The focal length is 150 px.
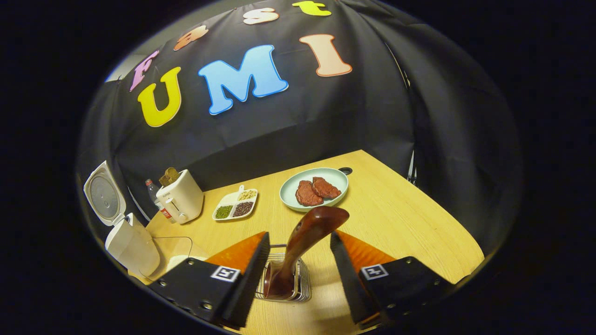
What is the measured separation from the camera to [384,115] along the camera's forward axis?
531 millimetres

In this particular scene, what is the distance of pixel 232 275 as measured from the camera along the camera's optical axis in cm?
6.2

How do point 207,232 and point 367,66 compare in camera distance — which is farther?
point 367,66

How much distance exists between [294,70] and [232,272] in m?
0.644

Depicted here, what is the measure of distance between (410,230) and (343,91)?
1.862 ft

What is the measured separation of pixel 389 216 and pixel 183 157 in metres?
0.798

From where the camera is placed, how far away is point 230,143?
0.550m

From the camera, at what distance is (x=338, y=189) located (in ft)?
1.221

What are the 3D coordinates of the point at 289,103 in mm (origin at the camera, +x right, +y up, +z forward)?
(-32, 282, 512)

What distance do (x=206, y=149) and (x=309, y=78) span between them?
530mm

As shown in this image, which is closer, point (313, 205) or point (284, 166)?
point (313, 205)

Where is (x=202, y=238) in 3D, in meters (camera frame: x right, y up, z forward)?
(-0.277, -0.226, 0.324)

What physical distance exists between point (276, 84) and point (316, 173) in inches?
15.95

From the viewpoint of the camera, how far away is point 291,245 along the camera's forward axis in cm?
10.9

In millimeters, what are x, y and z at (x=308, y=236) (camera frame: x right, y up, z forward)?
(7, -54, 98)

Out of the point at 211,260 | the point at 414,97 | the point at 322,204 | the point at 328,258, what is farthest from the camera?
the point at 414,97

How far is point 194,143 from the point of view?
528mm

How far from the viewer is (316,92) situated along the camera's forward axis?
1.636ft

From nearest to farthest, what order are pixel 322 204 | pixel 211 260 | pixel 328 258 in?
pixel 211 260
pixel 328 258
pixel 322 204

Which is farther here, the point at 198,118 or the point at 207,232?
the point at 198,118

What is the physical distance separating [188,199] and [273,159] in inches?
14.84

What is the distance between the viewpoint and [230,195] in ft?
1.700

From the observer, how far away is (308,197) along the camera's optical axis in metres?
0.373
